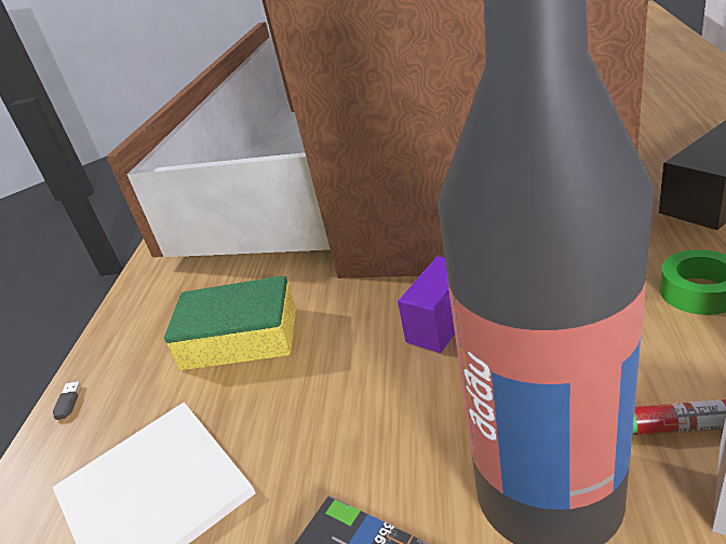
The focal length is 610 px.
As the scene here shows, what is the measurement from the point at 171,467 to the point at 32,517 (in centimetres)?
9.7

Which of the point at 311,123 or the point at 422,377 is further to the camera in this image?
the point at 311,123

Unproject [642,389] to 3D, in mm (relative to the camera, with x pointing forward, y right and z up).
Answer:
(388, 170, -71)

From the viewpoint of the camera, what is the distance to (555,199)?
8.01 inches

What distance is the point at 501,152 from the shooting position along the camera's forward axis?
0.206 meters

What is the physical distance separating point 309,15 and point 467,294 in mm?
259

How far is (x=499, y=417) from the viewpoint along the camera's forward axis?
0.268 m

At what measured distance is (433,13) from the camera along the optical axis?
0.395m

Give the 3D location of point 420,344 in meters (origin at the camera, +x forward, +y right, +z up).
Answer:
(0.449, 0.041, -0.053)

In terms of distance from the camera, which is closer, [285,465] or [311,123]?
[285,465]

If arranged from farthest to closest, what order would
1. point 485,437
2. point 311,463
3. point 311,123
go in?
point 311,123, point 311,463, point 485,437

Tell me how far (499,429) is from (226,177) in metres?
0.348

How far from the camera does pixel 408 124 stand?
0.444 meters

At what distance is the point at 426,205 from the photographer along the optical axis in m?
0.481

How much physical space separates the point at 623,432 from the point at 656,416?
0.094 metres

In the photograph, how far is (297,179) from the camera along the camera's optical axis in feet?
1.699

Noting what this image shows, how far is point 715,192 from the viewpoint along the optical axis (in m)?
0.485

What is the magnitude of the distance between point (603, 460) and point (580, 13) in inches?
7.25

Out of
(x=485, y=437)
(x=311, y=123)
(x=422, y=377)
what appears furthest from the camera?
(x=311, y=123)

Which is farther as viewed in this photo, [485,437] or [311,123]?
[311,123]

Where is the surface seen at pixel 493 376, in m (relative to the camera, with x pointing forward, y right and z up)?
(0.255, 0.053, -0.042)

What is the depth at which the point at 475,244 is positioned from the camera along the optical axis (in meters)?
0.220

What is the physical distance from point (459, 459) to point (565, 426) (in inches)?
4.88
